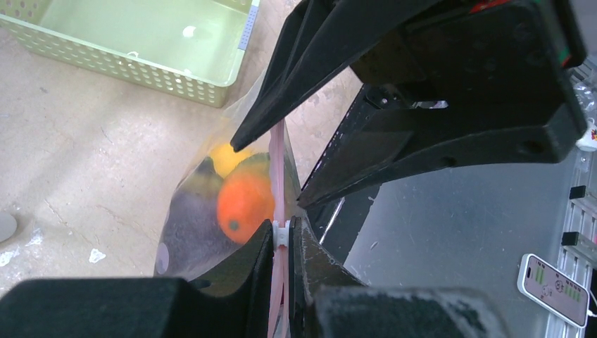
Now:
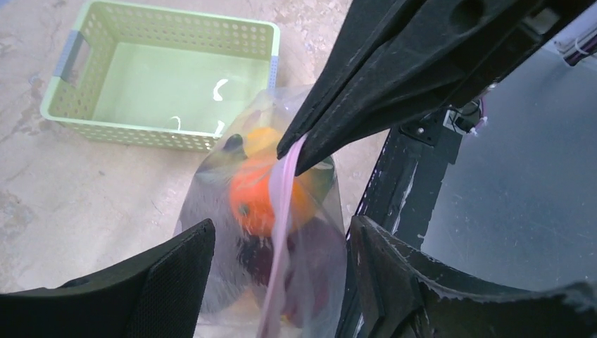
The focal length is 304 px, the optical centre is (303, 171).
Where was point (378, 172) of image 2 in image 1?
[340, 134]
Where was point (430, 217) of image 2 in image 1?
[382, 183]
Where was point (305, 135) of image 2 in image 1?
moved
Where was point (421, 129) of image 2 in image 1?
[384, 100]
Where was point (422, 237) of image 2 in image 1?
[372, 199]
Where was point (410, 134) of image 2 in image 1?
[374, 103]
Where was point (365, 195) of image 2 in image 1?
[324, 154]
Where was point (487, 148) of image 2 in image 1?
hidden
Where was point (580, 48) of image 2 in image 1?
hidden
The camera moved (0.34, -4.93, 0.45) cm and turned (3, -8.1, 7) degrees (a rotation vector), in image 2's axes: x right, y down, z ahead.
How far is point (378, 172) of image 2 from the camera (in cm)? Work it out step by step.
Match in image 1: (340, 134)
Lens distortion: small
With the camera's turn undone = (340, 134) rotated by (-3, 8.1, -7) degrees = (380, 142)
Disparity in y = 142 - 172 = -30 px
Pixels from centre = 142 - 171 = -29 px
Depth = (focal length * move down - pixels from centre * move ahead) / disparity = (304 * (-4.93) - (-29) * 0.45) / (-30) = (-1498.72 - (-13.05)) / (-30) = -1485.67 / (-30) = 49.5 cm
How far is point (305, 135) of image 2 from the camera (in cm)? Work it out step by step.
Match in image 1: it moved, so can't triangulate
Depth by eye: about 11.5 cm
